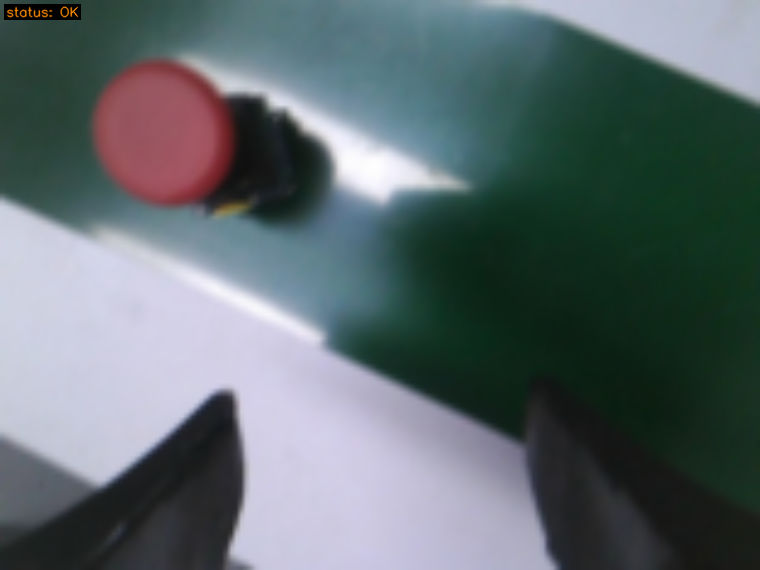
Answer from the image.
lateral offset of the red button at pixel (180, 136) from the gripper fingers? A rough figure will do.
Looks like 6 cm left.
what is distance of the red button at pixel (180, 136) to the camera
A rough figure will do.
The camera is 16 cm from the red button at pixel (180, 136).
